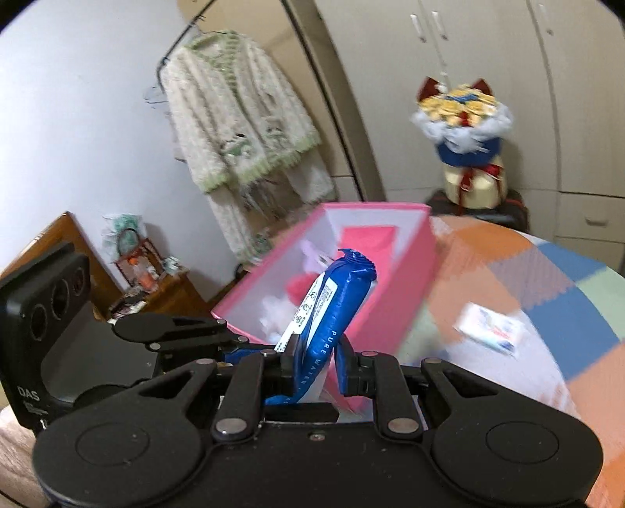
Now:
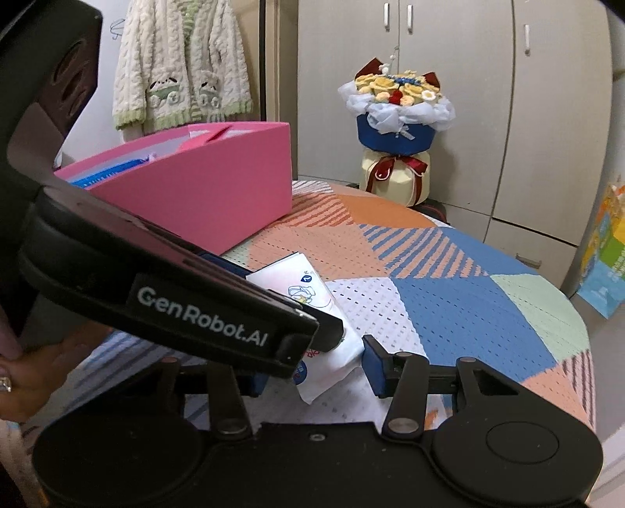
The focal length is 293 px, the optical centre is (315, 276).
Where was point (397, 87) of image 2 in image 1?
[462, 108]
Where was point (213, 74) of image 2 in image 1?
[272, 117]
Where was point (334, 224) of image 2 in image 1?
[472, 269]
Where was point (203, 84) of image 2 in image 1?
[269, 130]
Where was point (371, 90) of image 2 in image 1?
[441, 116]
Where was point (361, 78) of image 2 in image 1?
[426, 103]
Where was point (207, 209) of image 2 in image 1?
[408, 296]
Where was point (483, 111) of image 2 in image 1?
[529, 98]
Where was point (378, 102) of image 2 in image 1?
[452, 128]
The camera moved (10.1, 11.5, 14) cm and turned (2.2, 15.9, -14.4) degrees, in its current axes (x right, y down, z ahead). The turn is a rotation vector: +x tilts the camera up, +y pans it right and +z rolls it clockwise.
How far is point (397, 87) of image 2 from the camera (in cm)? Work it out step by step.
In image 1: (462, 108)
Lens distortion: too large to triangulate
Depth ≈ 54.5 cm
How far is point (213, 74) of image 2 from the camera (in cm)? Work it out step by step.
In image 1: (272, 117)
Lens distortion: too large to triangulate
Depth ≈ 89.3 cm
